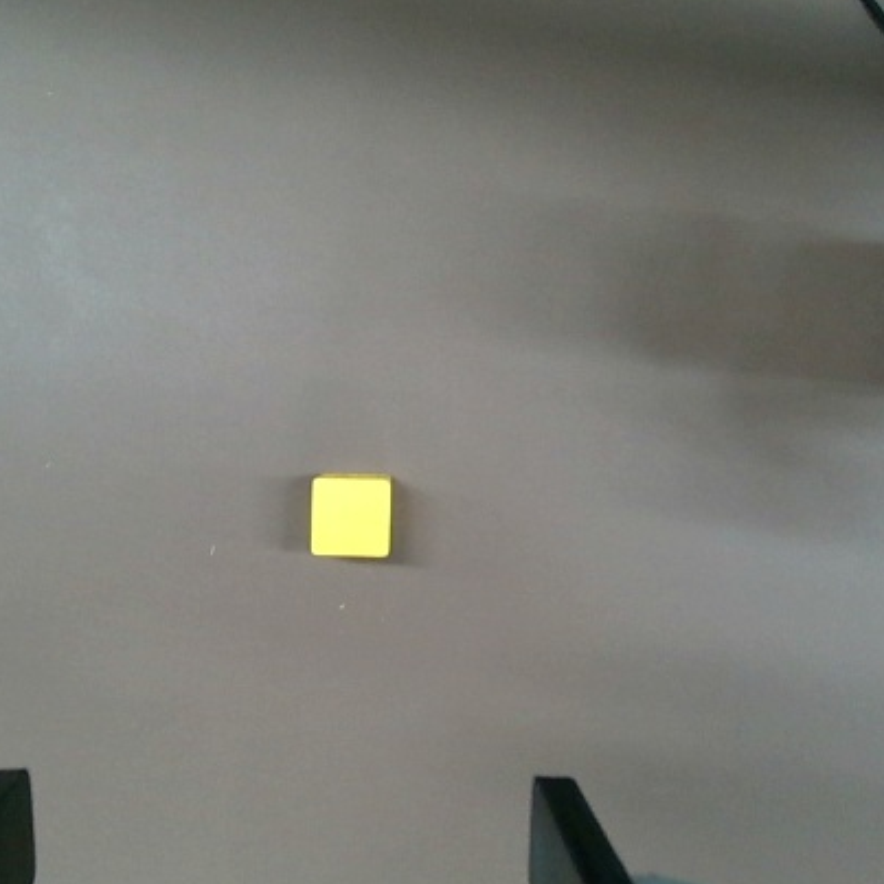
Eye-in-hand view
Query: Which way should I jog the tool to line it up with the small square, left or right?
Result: Pretty sure it's right.
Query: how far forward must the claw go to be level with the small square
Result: 14.9 inches ahead.
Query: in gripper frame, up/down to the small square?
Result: Estimate: 0.2 inches up.
